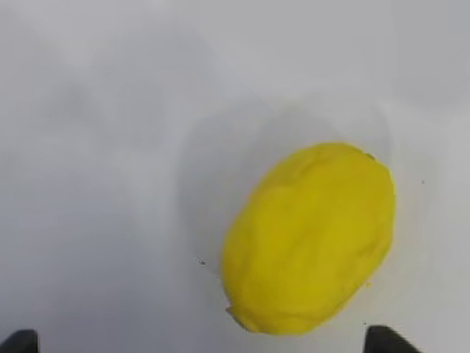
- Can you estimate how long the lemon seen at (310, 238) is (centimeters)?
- Approx. 6.9 cm.
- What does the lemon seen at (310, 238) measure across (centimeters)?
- Approx. 4.7 cm.
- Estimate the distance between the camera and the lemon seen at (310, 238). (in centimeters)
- Approx. 19.6 cm.
